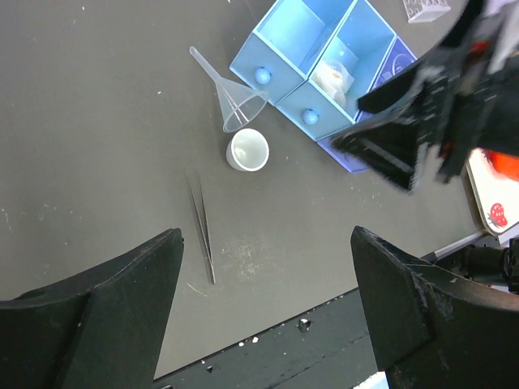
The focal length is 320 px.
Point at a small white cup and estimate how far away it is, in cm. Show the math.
Pixel: (247, 149)
Opposite edges: (247, 129), (247, 171)
Span in the image = 171 - 129 = 42 px
Physical span ≈ 4.6 cm
Distance from the camera = focal length · physical span / span in the image = 320 · 4.6 / 42 = 35.0 cm
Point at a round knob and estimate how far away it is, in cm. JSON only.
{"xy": [262, 74], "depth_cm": 35.2}
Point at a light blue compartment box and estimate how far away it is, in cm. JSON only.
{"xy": [278, 57], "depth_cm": 32.8}
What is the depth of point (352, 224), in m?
0.44
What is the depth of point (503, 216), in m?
0.62
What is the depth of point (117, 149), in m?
0.31
